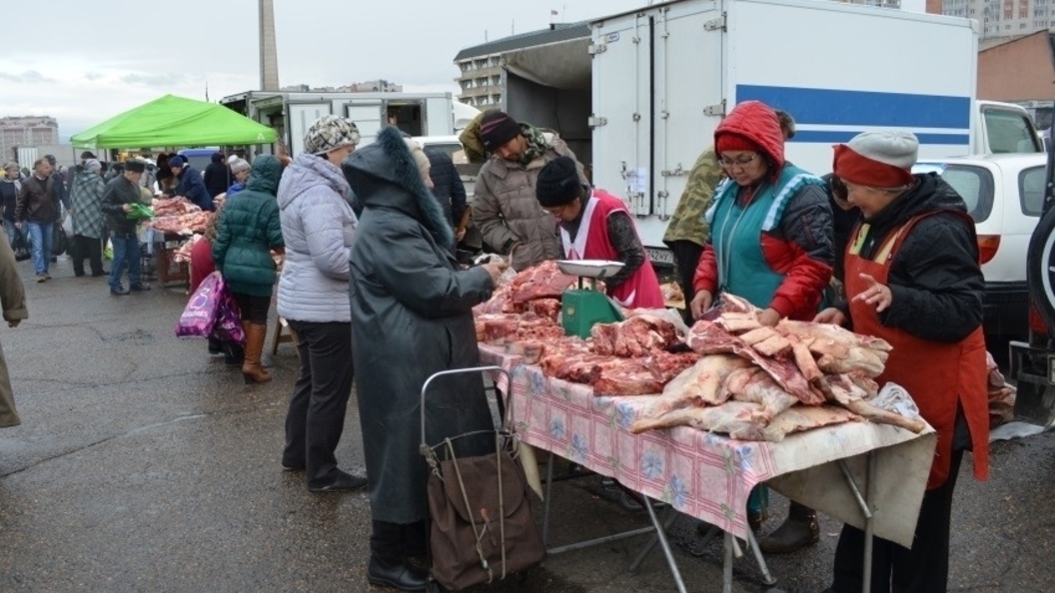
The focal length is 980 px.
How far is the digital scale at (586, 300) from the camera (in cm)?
437.9
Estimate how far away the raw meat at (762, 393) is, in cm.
313.9
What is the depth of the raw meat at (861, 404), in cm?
316.2
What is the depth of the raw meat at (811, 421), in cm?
309.4
